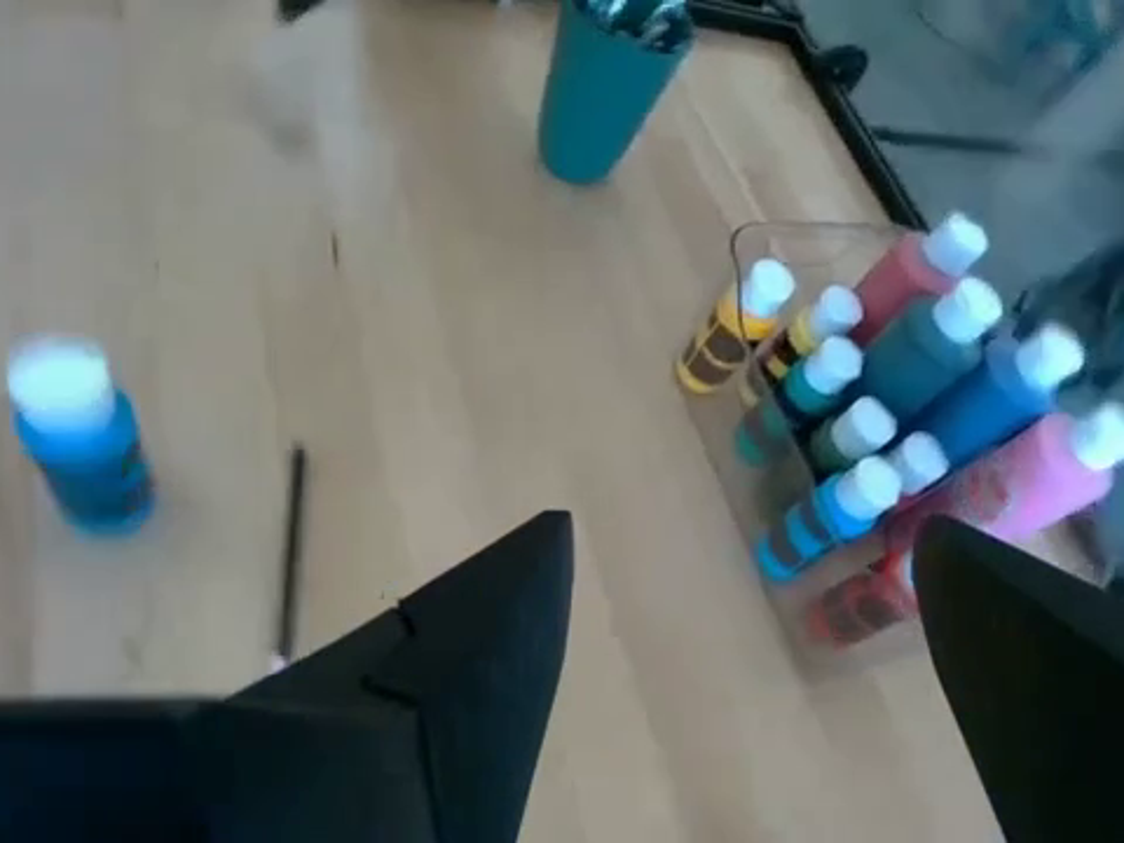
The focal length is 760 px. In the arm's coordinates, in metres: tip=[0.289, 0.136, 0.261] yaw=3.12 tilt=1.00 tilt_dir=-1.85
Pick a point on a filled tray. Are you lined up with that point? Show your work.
Filled tray: at (907, 422)
Where the gripper would land if it went straight down: (467, 795)
Gap right in the image ≈ 0.208 m
Gap up in the image ≈ 0.195 m
Image right, in the arm's axes = (cos(yaw), sin(yaw)) = (cos(3.12), sin(3.12)) = (-1.000, 0.022)
Image up, in the arm's axes = (-sin(yaw), cos(yaw)) = (-0.022, -1.000)
Move = gap right × image right + gap up × image up = 0.208 × (-1.000, 0.022) + 0.195 × (-0.022, -1.000) = (-0.212, -0.190) m
New position = tip + move = (0.289, 0.136) + (-0.212, -0.190) = (0.077, -0.054) m
Distance to move = √((-0.212)² + (-0.190)²) = 0.285 m
Lined up (within 0.02 m)? 0.285 ≥ 0.02, so no
